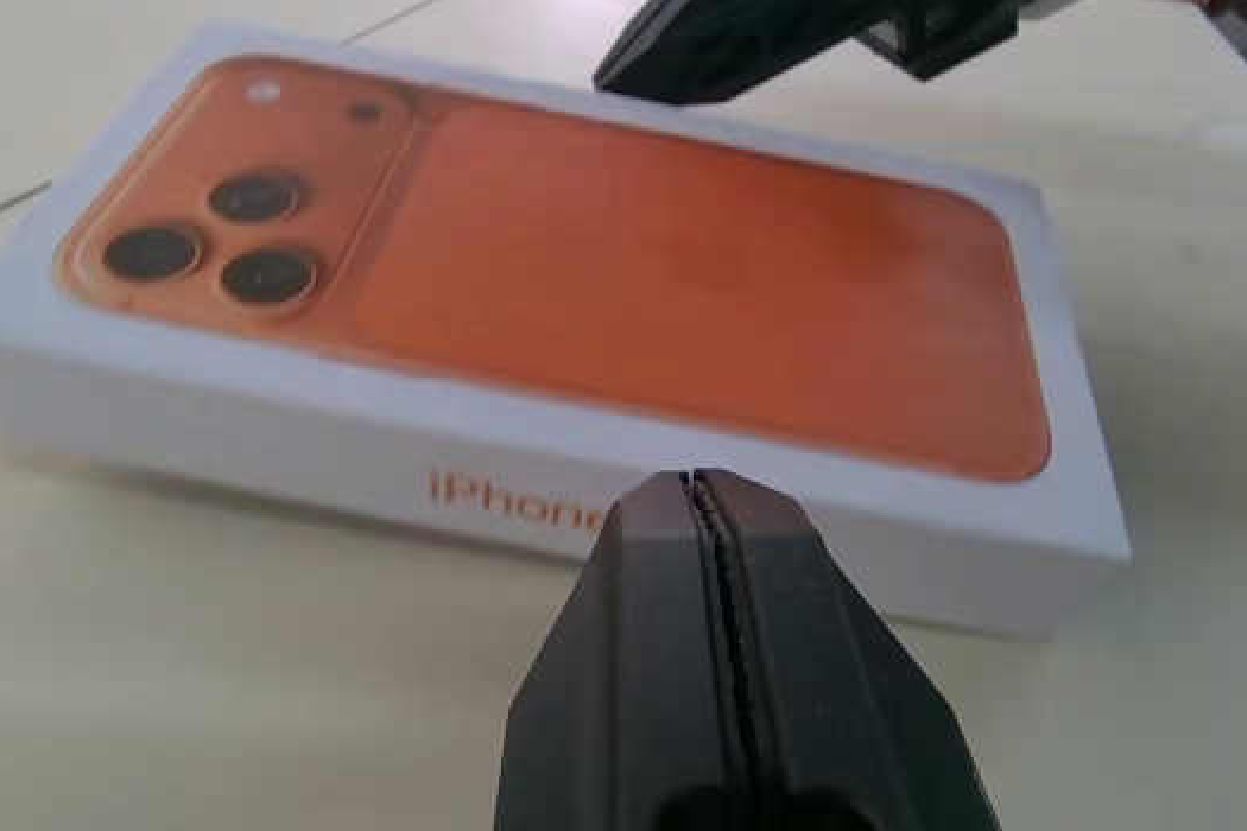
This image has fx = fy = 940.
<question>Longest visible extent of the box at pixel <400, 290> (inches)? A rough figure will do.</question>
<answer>about 7 in</answer>
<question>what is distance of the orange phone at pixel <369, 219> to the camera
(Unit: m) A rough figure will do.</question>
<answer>about 0.16 m</answer>
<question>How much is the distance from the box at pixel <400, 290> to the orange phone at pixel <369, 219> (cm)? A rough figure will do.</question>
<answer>about 2 cm</answer>
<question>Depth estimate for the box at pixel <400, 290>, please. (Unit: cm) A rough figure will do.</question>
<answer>about 15 cm</answer>
